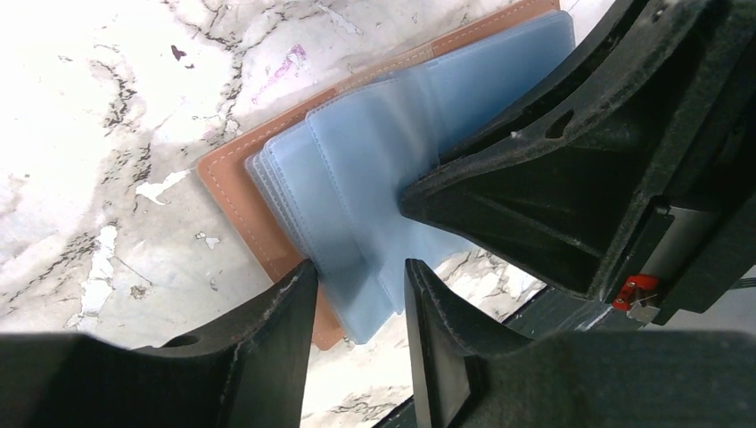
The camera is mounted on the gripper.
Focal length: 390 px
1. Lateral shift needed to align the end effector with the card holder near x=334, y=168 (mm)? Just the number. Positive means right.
-10
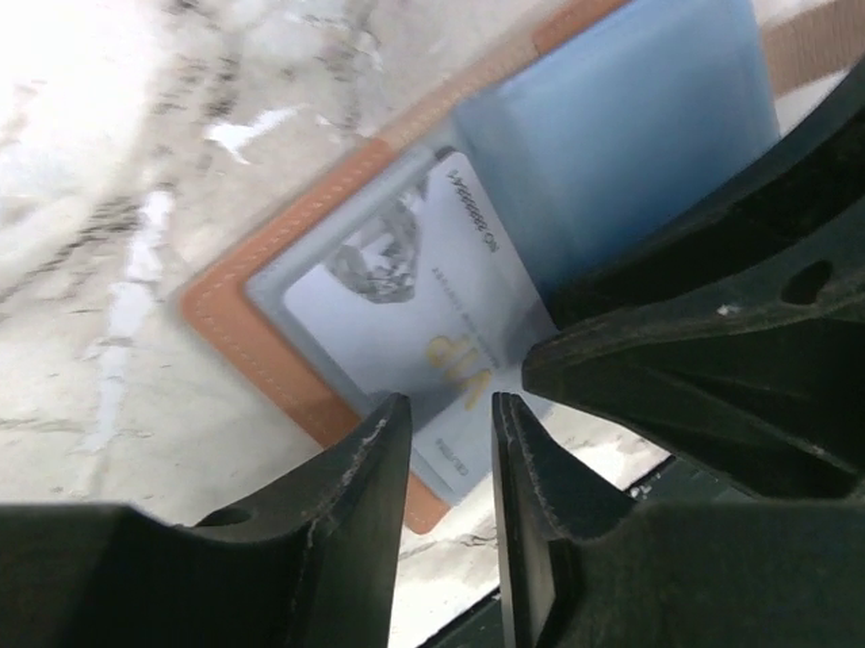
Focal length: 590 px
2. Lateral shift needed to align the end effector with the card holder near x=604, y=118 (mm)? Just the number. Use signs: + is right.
+39
